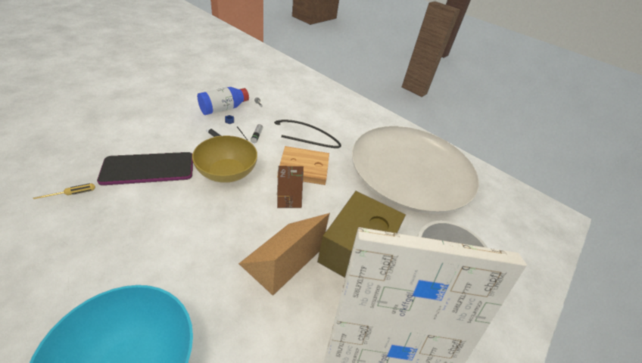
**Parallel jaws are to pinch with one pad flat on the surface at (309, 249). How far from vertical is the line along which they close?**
90°

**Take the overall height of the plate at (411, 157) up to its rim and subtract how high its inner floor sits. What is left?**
2.7 centimeters

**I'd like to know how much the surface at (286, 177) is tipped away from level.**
61°

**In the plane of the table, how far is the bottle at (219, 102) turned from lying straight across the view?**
37°

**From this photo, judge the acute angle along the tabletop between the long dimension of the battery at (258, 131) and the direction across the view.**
83°

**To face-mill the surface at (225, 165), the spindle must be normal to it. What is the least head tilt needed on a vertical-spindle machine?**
0°

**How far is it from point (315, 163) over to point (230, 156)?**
16.1 centimeters

